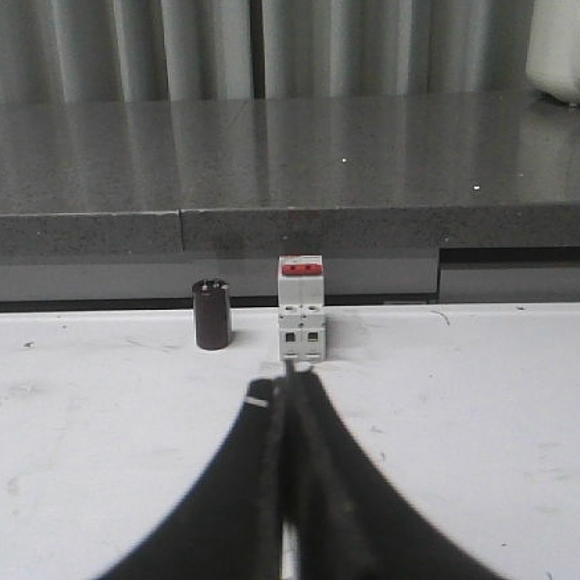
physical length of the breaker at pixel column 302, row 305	82mm
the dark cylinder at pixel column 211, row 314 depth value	523mm
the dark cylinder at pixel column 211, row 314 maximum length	58mm
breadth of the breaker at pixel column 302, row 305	35mm
